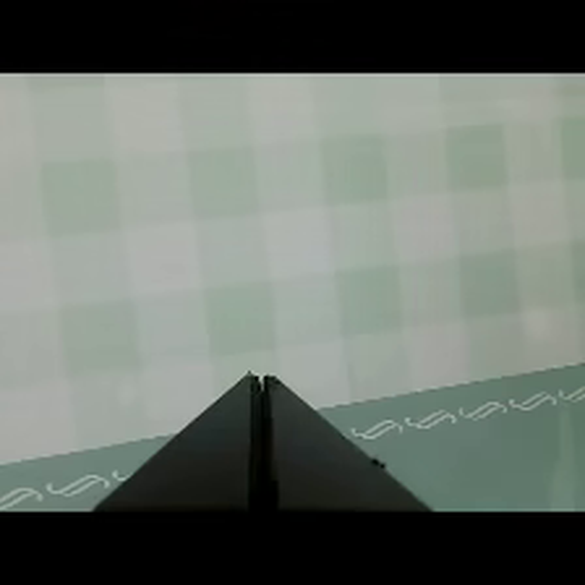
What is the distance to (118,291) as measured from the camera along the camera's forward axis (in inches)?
13.42

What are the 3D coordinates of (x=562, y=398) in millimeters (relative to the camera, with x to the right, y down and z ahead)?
(183, 61, 396)

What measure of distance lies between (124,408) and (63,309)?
2.47 inches

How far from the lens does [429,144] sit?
0.38 meters

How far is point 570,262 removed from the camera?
39.5 centimetres

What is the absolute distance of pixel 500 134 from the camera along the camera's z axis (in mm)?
384

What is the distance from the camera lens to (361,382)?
37.0 centimetres

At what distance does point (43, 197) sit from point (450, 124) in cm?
23.9

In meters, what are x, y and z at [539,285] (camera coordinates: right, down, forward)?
(0.166, -0.010, 0.391)

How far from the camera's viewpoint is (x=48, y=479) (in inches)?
13.22

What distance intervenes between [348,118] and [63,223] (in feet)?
0.56

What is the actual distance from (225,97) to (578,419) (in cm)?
29.4

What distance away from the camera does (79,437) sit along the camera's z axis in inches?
13.32

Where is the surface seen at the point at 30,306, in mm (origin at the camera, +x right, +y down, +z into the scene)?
(-128, 2, 332)

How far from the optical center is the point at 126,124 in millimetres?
340

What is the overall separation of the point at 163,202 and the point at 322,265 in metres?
0.10

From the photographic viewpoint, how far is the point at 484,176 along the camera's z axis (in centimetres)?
38.2

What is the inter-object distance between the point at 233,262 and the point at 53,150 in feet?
0.37
